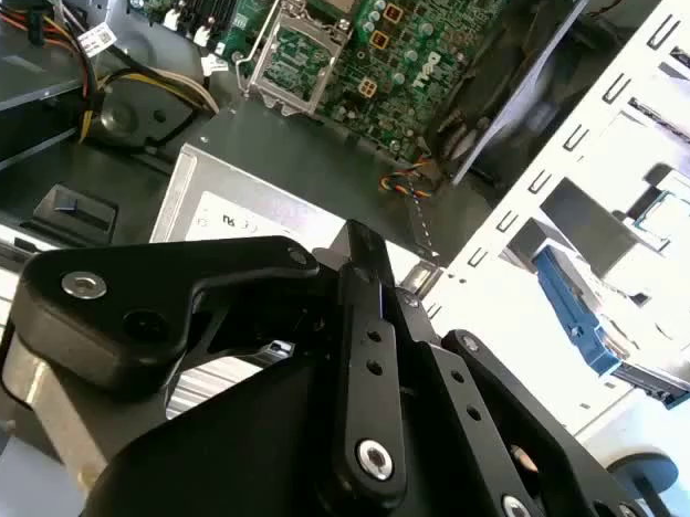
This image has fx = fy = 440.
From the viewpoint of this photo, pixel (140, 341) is 2.6 inches away.
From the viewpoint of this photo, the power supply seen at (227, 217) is 8.6 inches away.
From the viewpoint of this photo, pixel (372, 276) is 4.8 inches away.
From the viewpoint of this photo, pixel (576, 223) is 11.9 inches away.
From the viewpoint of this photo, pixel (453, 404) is 3.1 inches away.
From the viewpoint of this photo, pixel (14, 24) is 11.3 inches away.
